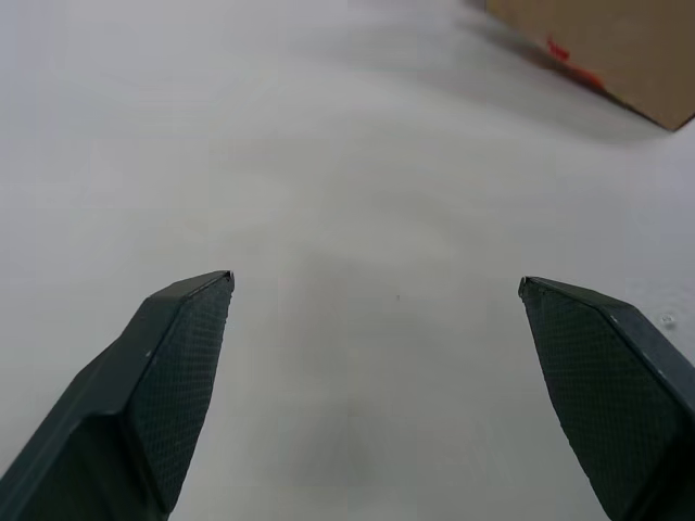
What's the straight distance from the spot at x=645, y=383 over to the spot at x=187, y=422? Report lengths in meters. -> Around 0.072 meters.
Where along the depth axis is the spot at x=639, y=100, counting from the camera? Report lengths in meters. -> About 0.243 meters.
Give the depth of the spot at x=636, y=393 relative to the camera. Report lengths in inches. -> Estimated at 2.5 inches.
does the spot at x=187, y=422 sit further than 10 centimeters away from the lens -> Nope.
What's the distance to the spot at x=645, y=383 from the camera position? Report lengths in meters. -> Roughly 0.061 meters.
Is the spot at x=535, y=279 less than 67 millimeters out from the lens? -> Nope.
